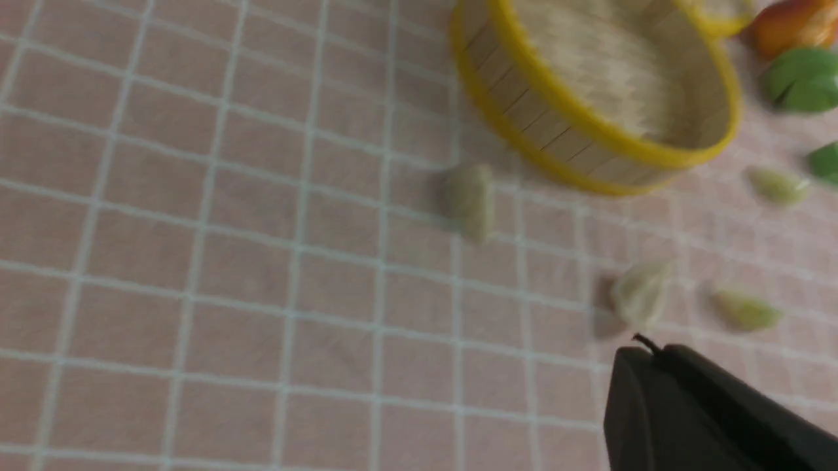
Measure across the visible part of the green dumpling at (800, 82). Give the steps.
Physical size ≈ 6.2 cm
Endpoints: (800, 48), (800, 111)
Size in pixels = 111 − 48 = 63 px
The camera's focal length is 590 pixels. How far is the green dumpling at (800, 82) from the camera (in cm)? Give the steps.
Depth = focal length × physical size / size in pixels = 590 × 6.2 / 63 = 58.1 cm
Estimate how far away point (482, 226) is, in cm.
39.0
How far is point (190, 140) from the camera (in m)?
0.322
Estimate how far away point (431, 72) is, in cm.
42.5
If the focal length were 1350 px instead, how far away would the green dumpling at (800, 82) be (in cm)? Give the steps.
Depth = focal length × physical size / size in pixels = 1350 × 6.2 / 63 = 132.9 cm
